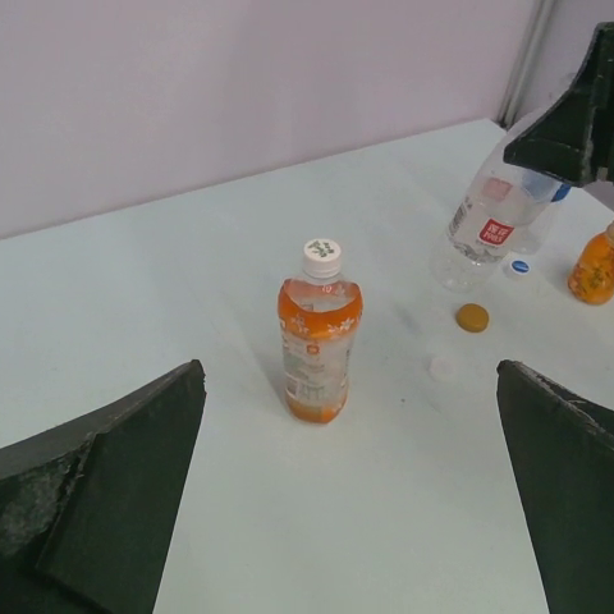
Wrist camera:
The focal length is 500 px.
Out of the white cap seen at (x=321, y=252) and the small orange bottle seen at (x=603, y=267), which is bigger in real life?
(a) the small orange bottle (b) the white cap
a
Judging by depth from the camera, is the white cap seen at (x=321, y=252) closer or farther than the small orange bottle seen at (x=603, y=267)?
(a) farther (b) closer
b
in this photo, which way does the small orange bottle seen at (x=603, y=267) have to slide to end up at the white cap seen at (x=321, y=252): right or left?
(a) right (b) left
b
